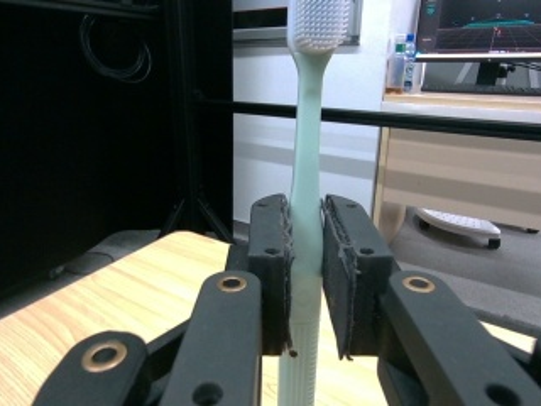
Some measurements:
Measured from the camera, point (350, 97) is 54 inches away.
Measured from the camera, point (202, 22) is 55 inches away.
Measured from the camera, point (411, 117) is 42 inches away.
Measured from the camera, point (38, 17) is 46 inches away.
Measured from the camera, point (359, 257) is 3 inches away.
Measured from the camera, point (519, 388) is 2 inches away.
